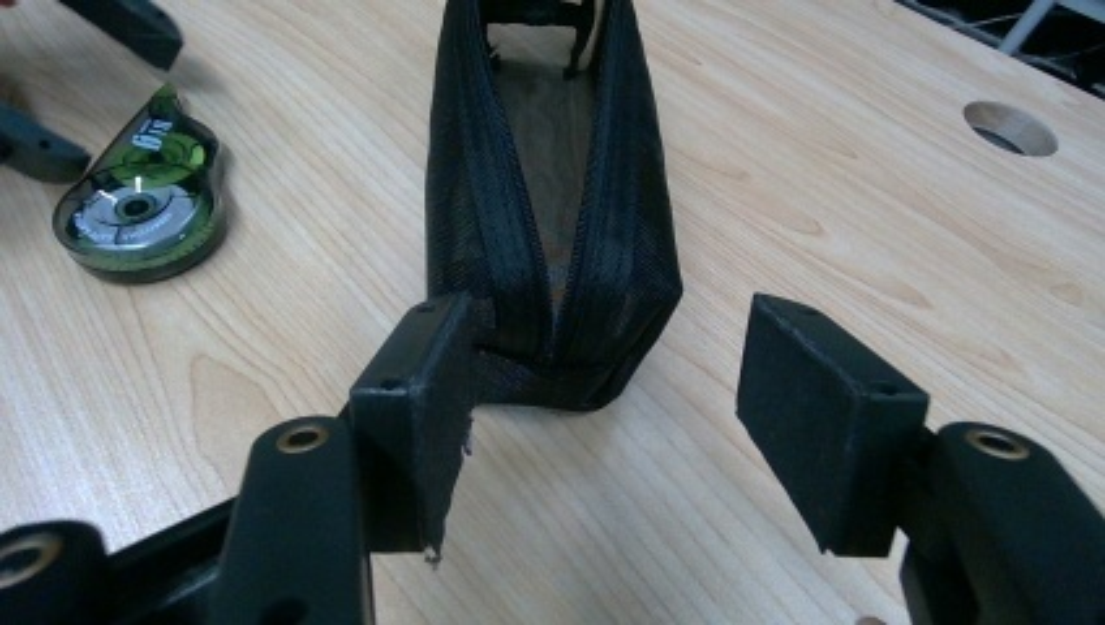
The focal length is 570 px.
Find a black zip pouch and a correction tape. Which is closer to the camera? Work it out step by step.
Black zip pouch: at (587, 243), depth: about 13.5 cm
Correction tape: at (139, 220), depth: about 18.9 cm
Comparison: 13.5 < 18.9
Answer: black zip pouch
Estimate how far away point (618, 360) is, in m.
0.15
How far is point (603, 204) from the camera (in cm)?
14.0
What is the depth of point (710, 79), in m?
0.31
